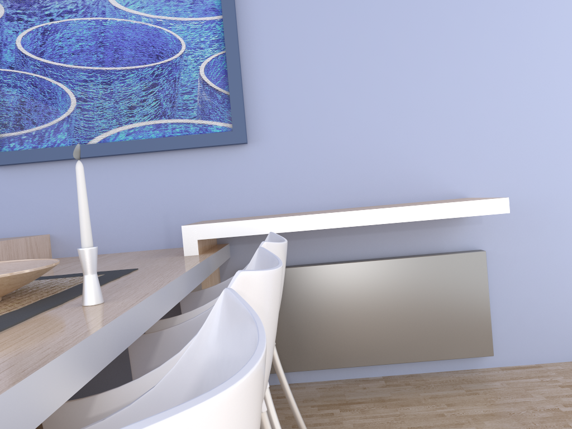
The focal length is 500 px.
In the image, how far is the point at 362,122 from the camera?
2404 mm

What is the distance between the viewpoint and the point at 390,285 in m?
2.34

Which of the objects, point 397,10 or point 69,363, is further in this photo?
point 397,10

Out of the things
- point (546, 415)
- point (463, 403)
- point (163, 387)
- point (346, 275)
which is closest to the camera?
point (163, 387)

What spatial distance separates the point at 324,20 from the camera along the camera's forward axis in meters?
2.39

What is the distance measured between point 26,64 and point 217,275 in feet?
4.45

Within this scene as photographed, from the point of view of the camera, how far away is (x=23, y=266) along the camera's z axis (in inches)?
54.1

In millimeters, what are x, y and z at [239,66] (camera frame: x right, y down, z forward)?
(-218, -701, 2343)

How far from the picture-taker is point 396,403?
211 centimetres

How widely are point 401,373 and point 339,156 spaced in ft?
3.64

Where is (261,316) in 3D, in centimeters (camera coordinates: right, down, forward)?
(-5, 19, 92)

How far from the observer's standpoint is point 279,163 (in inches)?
95.2

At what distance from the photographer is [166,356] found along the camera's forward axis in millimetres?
1298

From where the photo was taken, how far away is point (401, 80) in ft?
7.85

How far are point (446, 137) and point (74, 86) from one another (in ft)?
5.90

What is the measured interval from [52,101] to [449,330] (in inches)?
85.9

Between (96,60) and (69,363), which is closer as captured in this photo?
(69,363)

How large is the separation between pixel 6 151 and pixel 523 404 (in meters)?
2.56

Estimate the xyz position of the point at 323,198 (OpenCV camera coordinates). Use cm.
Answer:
(18, -8, 242)

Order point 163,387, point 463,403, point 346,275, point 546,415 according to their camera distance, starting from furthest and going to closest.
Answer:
point 346,275 → point 463,403 → point 546,415 → point 163,387

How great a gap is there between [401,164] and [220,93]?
3.06 feet

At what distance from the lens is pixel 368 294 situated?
7.70 ft

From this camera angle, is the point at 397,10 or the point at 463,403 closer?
the point at 463,403
